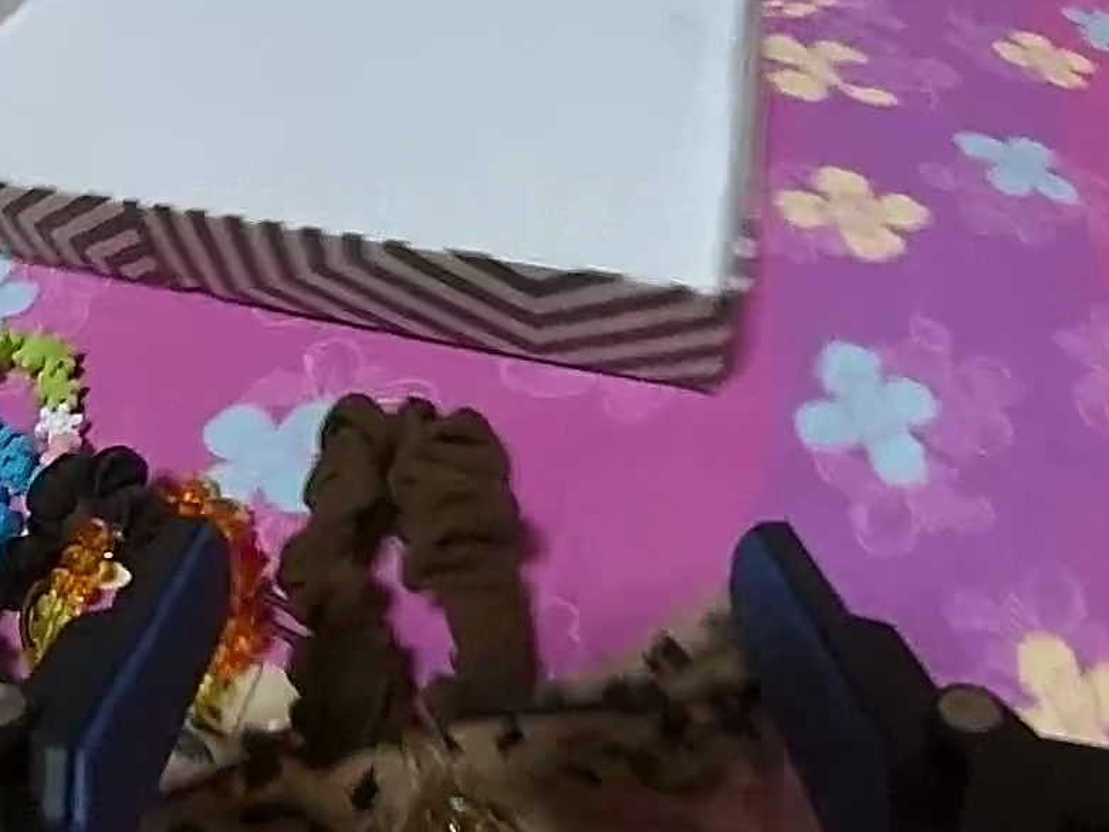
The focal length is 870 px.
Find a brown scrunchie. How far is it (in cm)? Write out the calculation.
Location: (411, 541)
Edge pixels: (282, 586), (529, 561)
Apparent span = √((529 - 282)² + (586 - 561)²) = 248 px
True span ≈ 4.8 cm
Depth = focal length · true span / apparent span = 870 · 4.8 / 248 = 16.8 cm
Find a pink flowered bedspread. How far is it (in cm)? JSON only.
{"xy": [1079, 73], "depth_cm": 27.3}
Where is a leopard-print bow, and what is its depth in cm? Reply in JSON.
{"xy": [368, 795], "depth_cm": 12.8}
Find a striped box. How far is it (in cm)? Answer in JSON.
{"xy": [284, 264], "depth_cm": 20.1}
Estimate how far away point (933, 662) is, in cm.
15.0
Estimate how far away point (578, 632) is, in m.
0.164
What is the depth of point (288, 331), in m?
0.218
